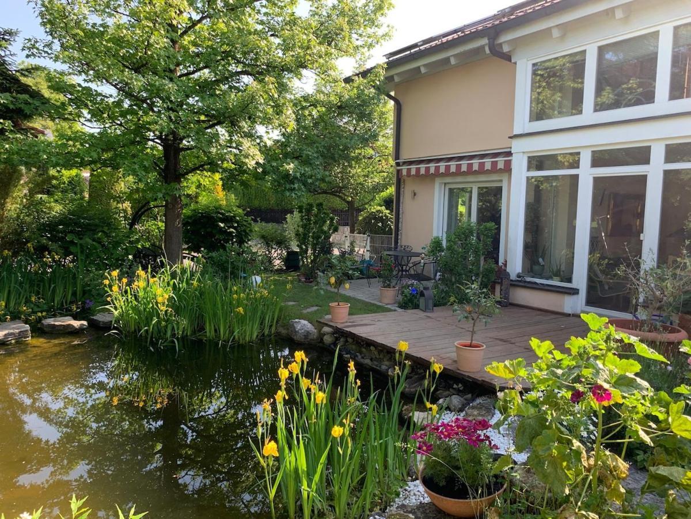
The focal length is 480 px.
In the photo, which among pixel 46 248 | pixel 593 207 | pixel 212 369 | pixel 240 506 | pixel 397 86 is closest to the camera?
pixel 240 506

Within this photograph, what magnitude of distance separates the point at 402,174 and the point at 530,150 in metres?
3.77

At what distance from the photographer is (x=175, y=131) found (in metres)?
9.48

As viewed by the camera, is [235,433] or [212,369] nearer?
[235,433]

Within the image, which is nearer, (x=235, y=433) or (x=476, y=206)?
(x=235, y=433)

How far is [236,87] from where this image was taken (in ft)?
34.4

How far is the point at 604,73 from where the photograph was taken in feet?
27.9

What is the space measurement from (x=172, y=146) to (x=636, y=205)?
9444 millimetres

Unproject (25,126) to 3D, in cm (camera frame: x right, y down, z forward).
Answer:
(-682, -284, 1020)

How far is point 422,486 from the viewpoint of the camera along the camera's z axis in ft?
10.8

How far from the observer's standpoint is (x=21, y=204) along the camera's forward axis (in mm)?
9867

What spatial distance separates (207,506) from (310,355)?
13.1 feet

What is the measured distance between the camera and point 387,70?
1276 cm

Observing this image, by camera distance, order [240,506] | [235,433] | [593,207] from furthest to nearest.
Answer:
[593,207], [235,433], [240,506]

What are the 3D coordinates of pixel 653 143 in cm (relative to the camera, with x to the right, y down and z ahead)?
(493, -186, 766)

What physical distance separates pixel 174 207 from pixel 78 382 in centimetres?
584

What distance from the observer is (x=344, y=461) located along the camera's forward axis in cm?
341

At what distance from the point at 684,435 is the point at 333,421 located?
2.32 metres

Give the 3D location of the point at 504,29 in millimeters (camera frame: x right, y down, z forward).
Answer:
(3112, -4497, 9352)

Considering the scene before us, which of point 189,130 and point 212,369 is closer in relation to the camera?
point 212,369

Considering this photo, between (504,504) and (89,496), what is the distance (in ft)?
10.3

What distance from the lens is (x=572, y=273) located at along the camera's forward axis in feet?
29.6

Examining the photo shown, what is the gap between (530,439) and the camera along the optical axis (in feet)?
8.29
